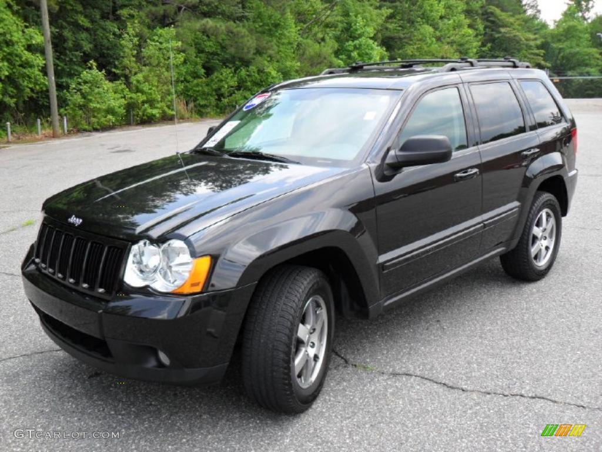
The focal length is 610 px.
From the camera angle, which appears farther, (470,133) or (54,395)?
(470,133)

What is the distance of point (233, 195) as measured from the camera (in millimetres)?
3080

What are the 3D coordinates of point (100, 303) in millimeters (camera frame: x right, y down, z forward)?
(-912, 354, 2770)

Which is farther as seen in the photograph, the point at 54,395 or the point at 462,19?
the point at 462,19

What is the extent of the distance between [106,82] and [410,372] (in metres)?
23.6

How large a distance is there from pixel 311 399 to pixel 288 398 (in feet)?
0.75

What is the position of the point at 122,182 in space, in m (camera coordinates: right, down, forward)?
(-1.04, -0.26, 3.55)

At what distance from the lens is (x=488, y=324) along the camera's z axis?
4273mm

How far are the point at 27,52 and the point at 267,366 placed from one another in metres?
21.4

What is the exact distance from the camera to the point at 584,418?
10.1 feet

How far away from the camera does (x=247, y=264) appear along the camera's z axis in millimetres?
2768

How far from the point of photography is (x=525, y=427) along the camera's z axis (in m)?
2.99

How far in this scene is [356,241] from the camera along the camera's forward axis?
3.28 m

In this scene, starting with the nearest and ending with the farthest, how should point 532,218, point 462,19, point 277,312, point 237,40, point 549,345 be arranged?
point 277,312, point 549,345, point 532,218, point 237,40, point 462,19

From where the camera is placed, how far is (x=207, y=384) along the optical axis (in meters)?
2.81

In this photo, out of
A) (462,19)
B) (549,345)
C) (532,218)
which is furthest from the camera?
(462,19)

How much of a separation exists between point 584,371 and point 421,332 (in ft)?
3.37

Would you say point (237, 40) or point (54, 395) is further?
point (237, 40)

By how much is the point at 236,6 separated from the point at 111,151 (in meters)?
20.3

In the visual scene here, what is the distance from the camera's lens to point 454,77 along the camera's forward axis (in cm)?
425

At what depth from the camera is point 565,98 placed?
60438 millimetres

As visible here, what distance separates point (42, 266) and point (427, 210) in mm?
2248

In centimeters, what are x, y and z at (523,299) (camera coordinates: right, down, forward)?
(173, 57, 474)
